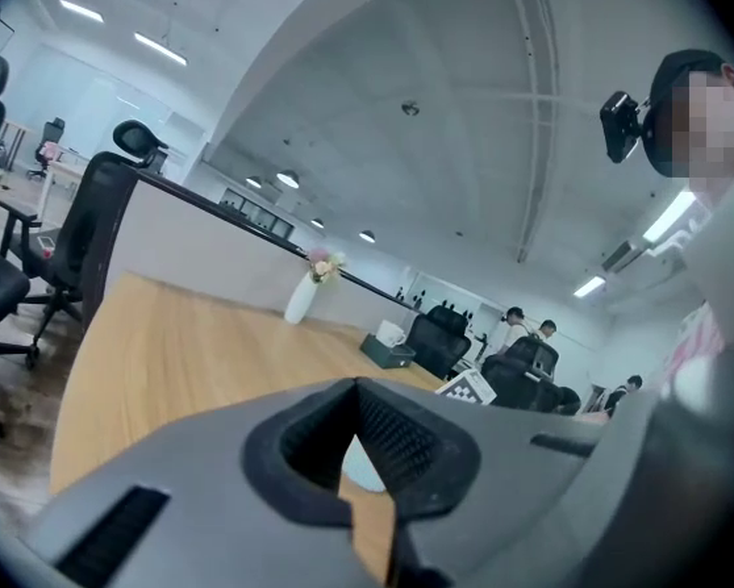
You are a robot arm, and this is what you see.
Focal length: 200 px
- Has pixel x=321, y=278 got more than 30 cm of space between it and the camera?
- Yes
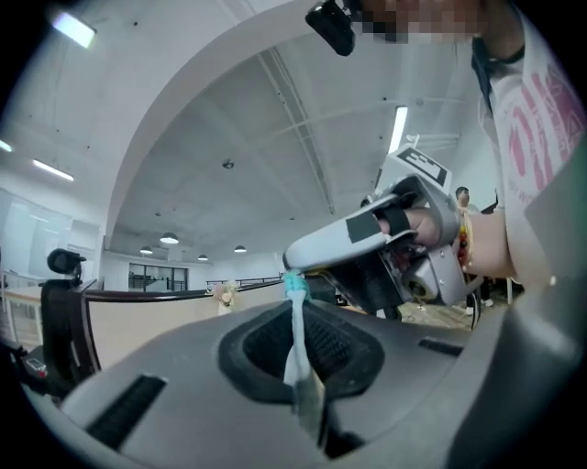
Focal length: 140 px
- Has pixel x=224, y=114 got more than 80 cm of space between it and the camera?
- Yes
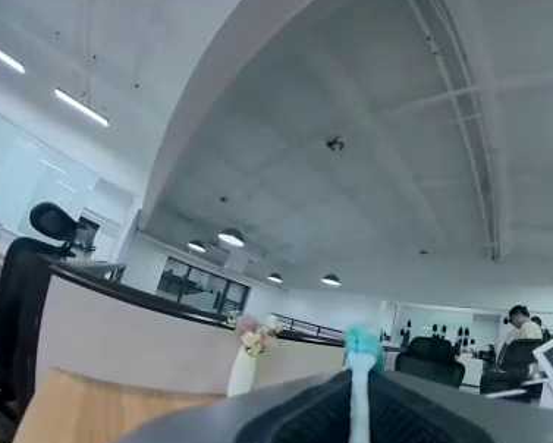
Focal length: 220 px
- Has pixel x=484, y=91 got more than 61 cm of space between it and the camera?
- Yes
